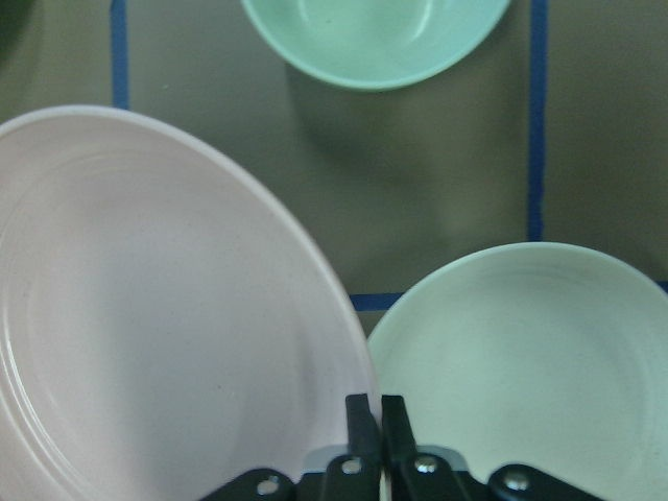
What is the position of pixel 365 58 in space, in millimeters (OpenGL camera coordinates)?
(15, 108, -272)

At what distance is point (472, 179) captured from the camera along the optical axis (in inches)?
11.09

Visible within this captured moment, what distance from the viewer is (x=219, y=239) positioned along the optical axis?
18.2 centimetres

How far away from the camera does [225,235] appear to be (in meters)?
0.18

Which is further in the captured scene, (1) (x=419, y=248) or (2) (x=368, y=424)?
(1) (x=419, y=248)

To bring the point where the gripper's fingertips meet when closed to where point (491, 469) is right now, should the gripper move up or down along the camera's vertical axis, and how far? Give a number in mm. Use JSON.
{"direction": "down", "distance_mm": 64}

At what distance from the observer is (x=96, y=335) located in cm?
20.1

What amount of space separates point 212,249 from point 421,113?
0.518 ft

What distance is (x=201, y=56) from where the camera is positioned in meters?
0.28

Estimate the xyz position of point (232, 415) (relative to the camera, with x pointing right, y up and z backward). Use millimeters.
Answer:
(-42, -66, -191)

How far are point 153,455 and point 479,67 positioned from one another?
0.854 feet

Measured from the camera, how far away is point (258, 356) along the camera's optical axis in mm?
186

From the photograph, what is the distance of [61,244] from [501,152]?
231 mm

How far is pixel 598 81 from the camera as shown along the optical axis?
27.9 centimetres

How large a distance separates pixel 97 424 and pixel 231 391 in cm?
6.4

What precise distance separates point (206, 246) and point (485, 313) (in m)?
0.16

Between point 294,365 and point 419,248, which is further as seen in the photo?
point 419,248

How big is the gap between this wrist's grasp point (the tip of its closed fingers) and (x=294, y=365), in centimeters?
3.9

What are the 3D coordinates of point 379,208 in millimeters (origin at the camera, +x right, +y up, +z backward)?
(24, 24, -283)

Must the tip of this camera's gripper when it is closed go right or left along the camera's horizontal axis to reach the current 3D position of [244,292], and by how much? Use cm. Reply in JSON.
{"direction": "left", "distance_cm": 4.8}

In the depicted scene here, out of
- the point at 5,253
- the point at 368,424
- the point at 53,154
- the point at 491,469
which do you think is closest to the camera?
the point at 368,424

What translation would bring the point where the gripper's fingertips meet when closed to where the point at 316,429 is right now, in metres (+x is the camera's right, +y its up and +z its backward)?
(-0.020, -0.008, -0.018)

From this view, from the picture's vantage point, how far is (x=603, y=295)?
0.25 metres

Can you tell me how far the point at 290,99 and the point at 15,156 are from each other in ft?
0.49

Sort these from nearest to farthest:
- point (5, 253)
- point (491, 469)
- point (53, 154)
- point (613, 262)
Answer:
point (53, 154) → point (5, 253) → point (613, 262) → point (491, 469)

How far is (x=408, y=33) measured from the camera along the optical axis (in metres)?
0.27
